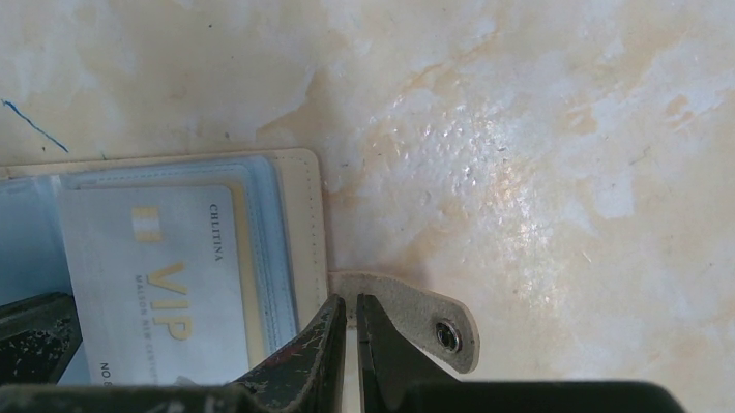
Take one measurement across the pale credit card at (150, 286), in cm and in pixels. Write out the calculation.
Real span ~ 5.4 cm
Edge pixels: (74, 294), (238, 277)
Apparent span = sqrt((238 - 74)**2 + (294 - 277)**2) = 165 px
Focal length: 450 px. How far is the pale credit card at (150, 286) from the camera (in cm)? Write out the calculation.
Distance from the camera = focal length * real span / apparent span = 450 * 5.4 / 165 = 14.7 cm
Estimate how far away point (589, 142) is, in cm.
13.7
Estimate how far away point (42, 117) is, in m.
0.142
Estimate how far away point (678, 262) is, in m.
0.145
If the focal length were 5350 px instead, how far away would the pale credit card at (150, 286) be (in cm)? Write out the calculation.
Distance from the camera = focal length * real span / apparent span = 5350 * 5.4 / 165 = 175.1 cm
